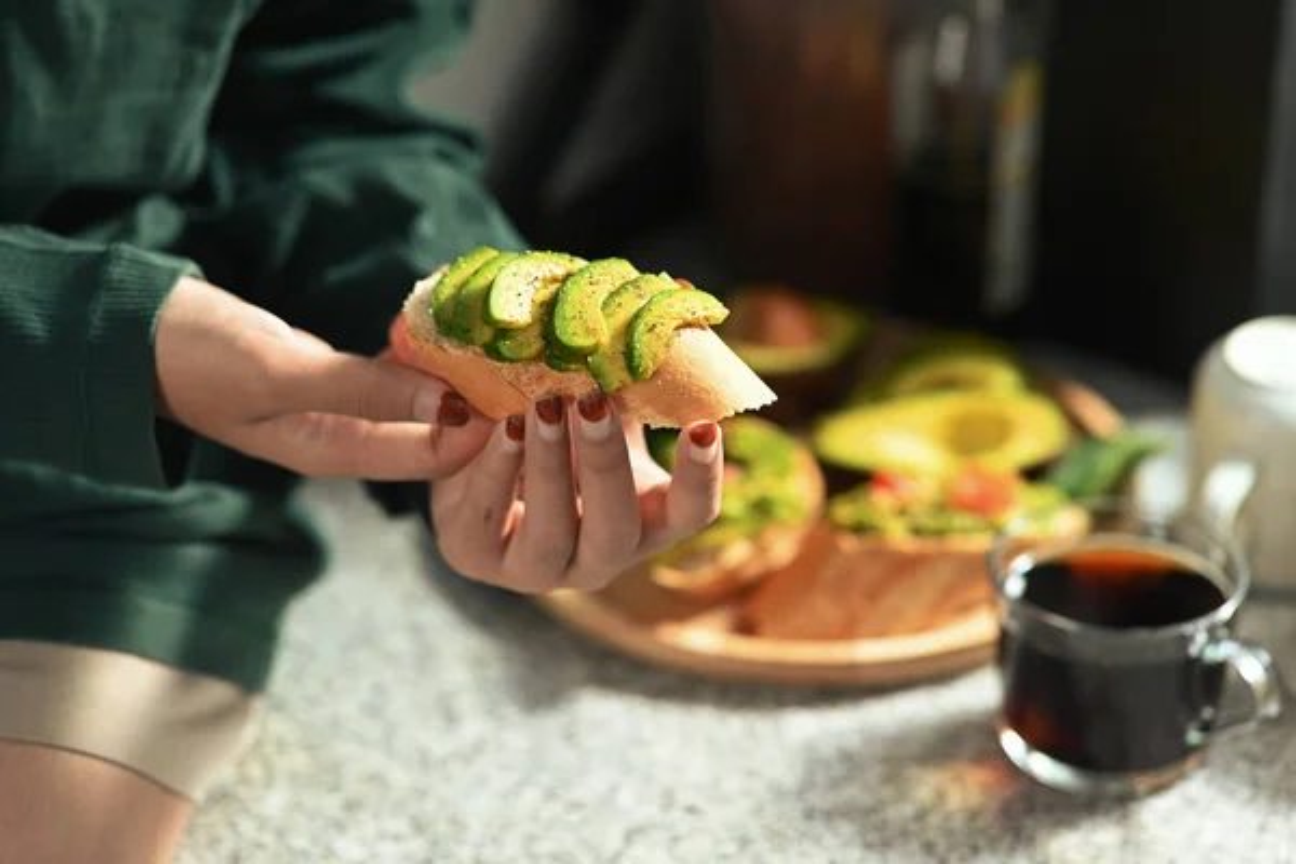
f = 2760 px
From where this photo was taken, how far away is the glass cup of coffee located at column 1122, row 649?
90.2 centimeters from the camera.

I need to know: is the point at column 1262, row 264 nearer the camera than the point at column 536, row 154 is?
yes

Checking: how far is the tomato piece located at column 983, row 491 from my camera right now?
Its depth is about 103.3 centimeters.

